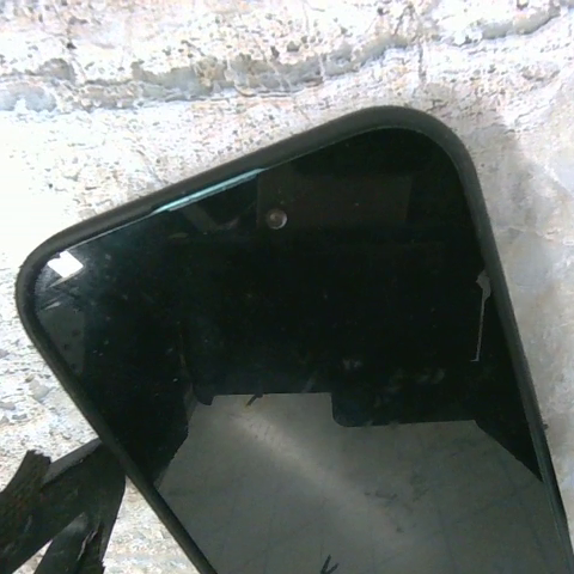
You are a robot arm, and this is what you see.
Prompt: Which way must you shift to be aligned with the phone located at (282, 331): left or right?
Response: left

